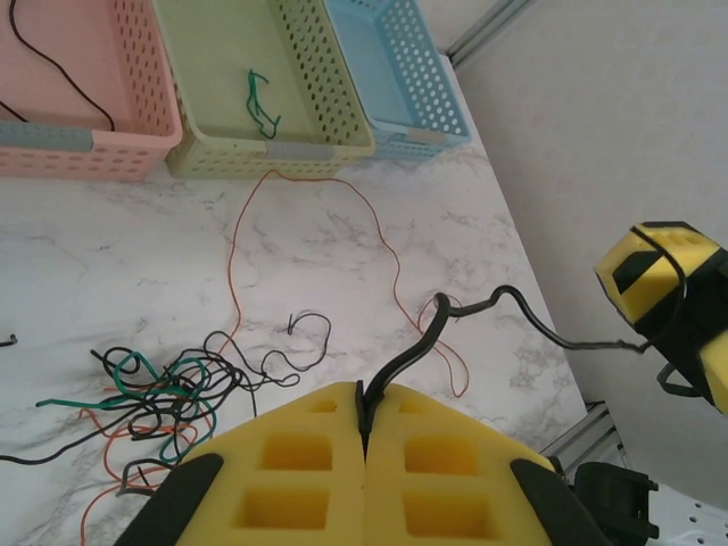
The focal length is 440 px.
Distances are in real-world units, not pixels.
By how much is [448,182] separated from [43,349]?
575 millimetres

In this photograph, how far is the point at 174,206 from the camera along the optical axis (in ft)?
1.353

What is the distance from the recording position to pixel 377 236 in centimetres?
56.6

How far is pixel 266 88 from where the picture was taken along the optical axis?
1.735 feet

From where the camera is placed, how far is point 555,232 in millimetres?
811

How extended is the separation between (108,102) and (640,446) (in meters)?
0.902

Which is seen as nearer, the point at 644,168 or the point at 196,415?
the point at 196,415

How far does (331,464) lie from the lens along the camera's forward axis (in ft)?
0.213

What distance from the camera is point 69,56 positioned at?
1.295ft

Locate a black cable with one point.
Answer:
[410,347]

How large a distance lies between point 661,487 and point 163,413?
1.597 feet

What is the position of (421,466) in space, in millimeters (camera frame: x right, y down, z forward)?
(10, 32, 73)

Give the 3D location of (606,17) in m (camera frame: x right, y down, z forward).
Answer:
(0.397, -0.412, 0.711)

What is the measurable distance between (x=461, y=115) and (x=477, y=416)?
41.9cm

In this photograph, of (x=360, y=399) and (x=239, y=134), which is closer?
(x=360, y=399)

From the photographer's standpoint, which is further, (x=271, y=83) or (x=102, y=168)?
(x=271, y=83)

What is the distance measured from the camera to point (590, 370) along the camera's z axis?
79.1cm

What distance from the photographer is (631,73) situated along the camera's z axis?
69.3 centimetres
